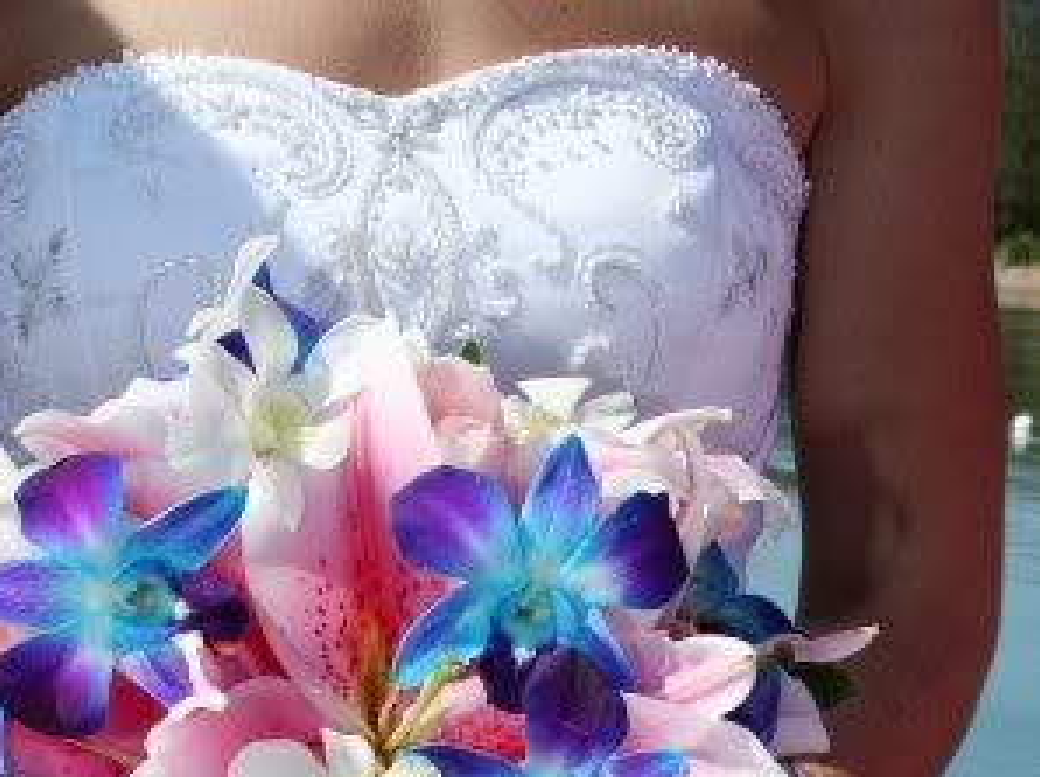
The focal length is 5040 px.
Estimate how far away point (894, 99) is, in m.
2.086
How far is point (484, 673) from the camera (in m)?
1.535
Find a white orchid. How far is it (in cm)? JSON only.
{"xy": [264, 397], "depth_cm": 158.3}
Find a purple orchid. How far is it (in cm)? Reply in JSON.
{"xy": [530, 561], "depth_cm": 154.6}
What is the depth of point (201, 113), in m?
2.034
